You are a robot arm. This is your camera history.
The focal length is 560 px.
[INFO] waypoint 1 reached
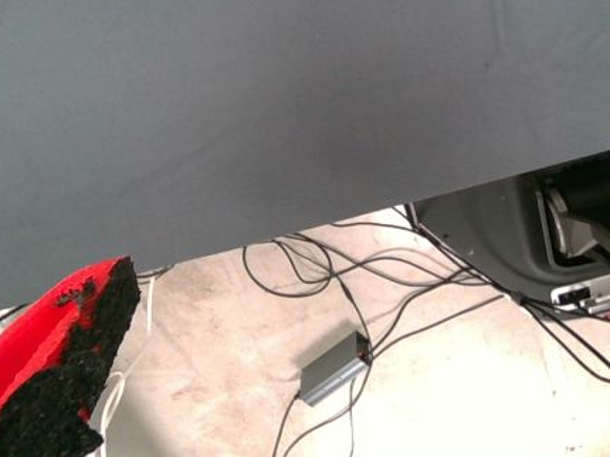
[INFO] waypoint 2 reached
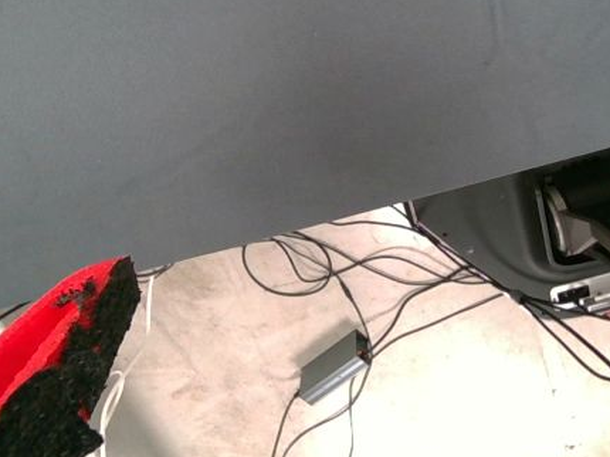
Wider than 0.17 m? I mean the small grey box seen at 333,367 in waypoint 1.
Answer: No
